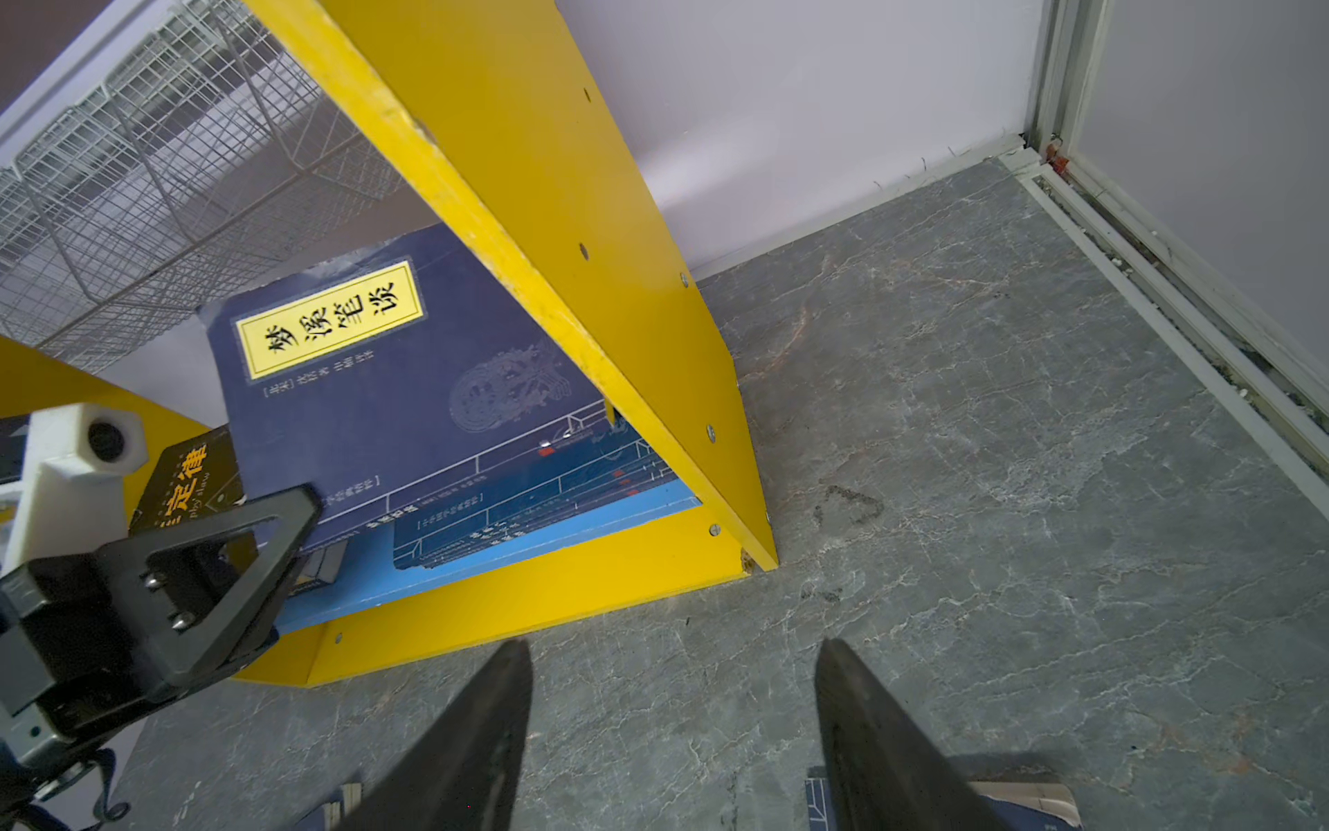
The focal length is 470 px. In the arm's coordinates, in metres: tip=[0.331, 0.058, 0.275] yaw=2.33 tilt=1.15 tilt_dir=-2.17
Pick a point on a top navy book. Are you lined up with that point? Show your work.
Top navy book: pixel (394, 376)
Spot straight below the gripper: (847, 736)
Gap right in the picture ≈ -0.156 m
Gap up in the picture ≈ 0.134 m
Picture right, in the arm's axes = (cos(yaw), sin(yaw)) = (cos(2.33), sin(2.33)) = (-0.688, 0.725)
Picture up, in the arm's axes = (-sin(yaw), cos(yaw)) = (-0.725, -0.688)
Move = gap right × picture right + gap up × picture up = -0.156 × (-0.688, 0.725) + 0.134 × (-0.725, -0.688) = (0.010, -0.205) m
Goal = tip + move = (0.331, 0.058) + (0.010, -0.205) = (0.341, -0.147) m
Distance to move = √(0.010² + (-0.205)²) = 0.205 m
Lined up (within 0.02 m)? 0.205 ≥ 0.02, so no
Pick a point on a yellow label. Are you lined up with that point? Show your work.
Yellow label: pixel (325, 321)
Spot straight below the gripper: (847, 736)
Gap right in the picture ≈ -0.189 m
Gap up in the picture ≈ 0.160 m
Picture right, in the arm's axes = (cos(yaw), sin(yaw)) = (cos(2.33), sin(2.33)) = (-0.688, 0.725)
Picture up, in the arm's axes = (-sin(yaw), cos(yaw)) = (-0.725, -0.688)
Move = gap right × picture right + gap up × picture up = -0.189 × (-0.688, 0.725) + 0.160 × (-0.725, -0.688) = (0.014, -0.247) m
Goal = tip + move = (0.331, 0.058) + (0.014, -0.247) = (0.345, -0.189) m
Distance to move = √(0.014² + (-0.247)²) = 0.247 m
Lined up (within 0.02 m)? 0.247 ≥ 0.02, so no
